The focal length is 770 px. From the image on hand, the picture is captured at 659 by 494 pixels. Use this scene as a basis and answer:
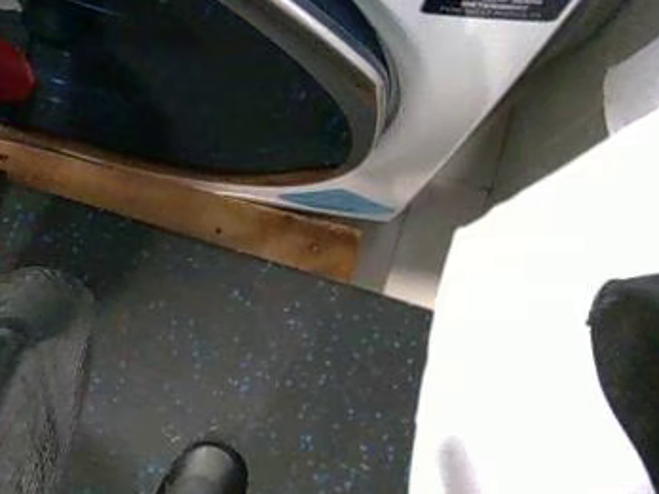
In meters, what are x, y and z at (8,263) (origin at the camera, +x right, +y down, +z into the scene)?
(-0.297, 0.015, 0.675)

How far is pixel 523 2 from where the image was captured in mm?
283

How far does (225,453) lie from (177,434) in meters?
0.04

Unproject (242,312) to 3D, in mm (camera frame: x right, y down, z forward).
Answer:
(-79, 59, 683)

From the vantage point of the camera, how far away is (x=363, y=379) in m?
0.68

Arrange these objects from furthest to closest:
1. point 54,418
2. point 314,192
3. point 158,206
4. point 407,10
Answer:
point 158,206
point 314,192
point 407,10
point 54,418

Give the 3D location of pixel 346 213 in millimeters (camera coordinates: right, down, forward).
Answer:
(13, -29, 680)

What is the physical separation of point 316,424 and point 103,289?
0.23 meters

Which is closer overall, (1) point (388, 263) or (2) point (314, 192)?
(2) point (314, 192)

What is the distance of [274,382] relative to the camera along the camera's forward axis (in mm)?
673

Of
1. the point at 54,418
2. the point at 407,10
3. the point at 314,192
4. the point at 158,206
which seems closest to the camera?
the point at 54,418

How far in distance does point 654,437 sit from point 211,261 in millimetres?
615

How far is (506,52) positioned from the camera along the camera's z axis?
32.3 centimetres

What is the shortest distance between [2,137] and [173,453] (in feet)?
1.15

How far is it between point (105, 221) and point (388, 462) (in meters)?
0.33

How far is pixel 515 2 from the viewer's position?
0.928 feet

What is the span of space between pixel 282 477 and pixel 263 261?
0.628 feet

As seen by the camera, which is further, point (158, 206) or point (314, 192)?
point (158, 206)

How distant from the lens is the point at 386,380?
680 mm

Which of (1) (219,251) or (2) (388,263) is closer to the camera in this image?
(1) (219,251)

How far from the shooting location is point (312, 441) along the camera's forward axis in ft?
2.19

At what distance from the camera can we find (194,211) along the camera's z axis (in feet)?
2.38

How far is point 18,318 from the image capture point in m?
0.07
